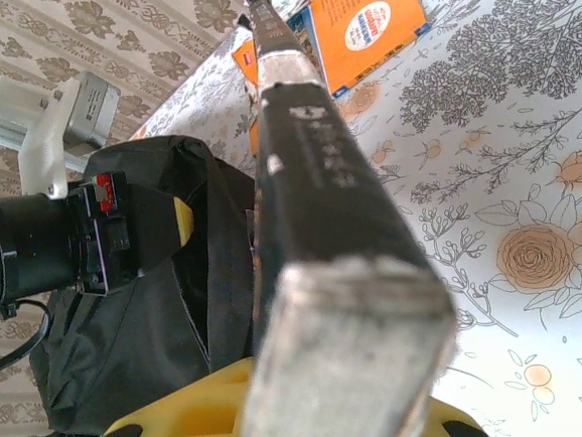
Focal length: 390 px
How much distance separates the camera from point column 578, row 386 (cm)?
19.6 cm.

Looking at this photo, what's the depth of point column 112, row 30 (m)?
0.632 m.

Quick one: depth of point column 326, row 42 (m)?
0.408 m.

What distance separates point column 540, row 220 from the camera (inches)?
9.1 in.

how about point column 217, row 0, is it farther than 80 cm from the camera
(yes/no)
No.

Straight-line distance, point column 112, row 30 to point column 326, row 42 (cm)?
41.4 cm.

